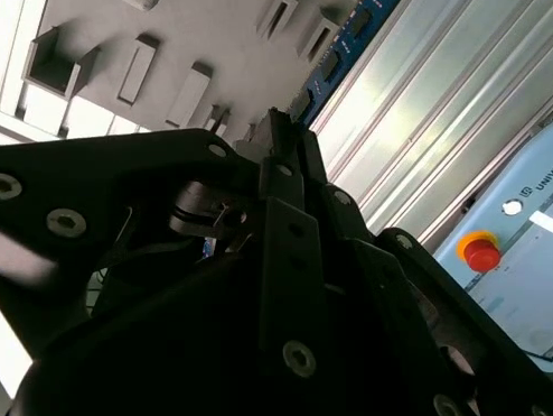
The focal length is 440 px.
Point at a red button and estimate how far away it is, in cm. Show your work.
Position in the image: (481, 253)
Edges: (467, 263), (496, 248)
Size in the image = sqrt((496 - 467)**2 + (263 - 248)**2) = 33 px
True size ~ 2.7 cm
Depth = focal length * true size / size in the image = 440 * 2.7 / 33 = 36.0 cm
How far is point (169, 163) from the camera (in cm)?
9.9
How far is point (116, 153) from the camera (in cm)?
9.4
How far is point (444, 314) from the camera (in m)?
0.105
